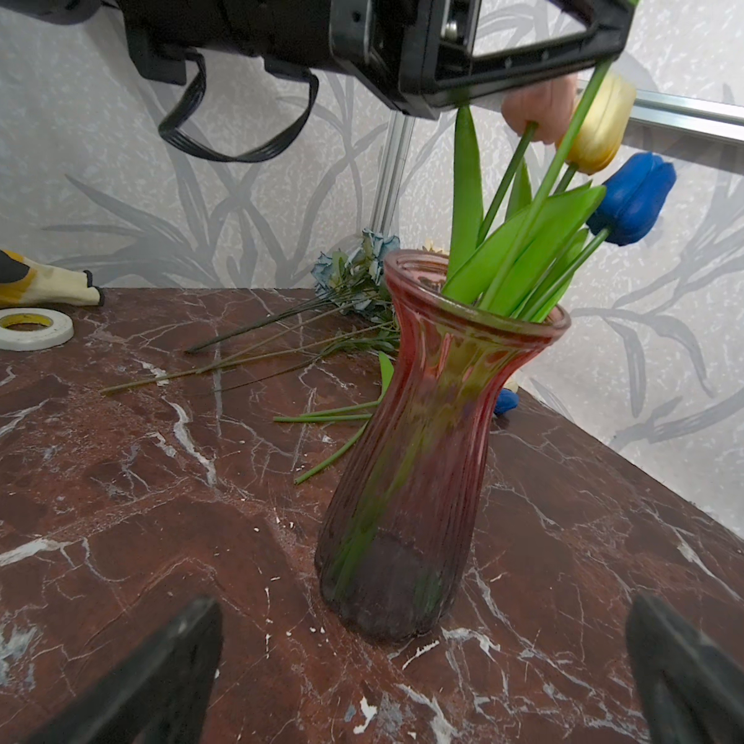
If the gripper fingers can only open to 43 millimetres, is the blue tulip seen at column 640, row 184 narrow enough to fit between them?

yes

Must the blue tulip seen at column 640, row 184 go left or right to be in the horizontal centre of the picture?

left

